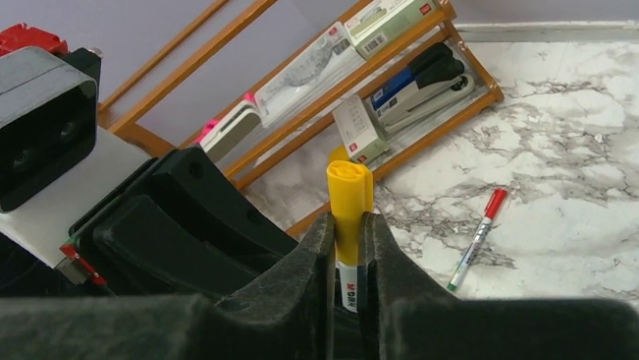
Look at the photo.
**Question:** camera to the yellow cap at (348,175) distance pls
1) 5 centimeters
2) 13 centimeters
3) 8 centimeters
4) 21 centimeters
**Answer:** 2

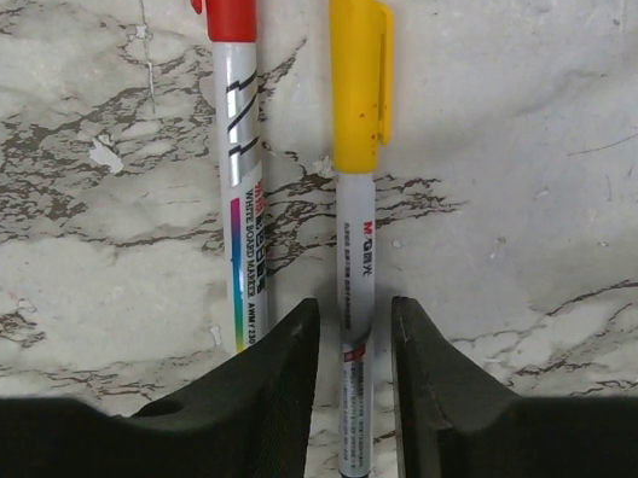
**Question:** camera to the yellow cap at (360,16) distance pls
1) 12 centimeters
2) 5 centimeters
**Answer:** 1

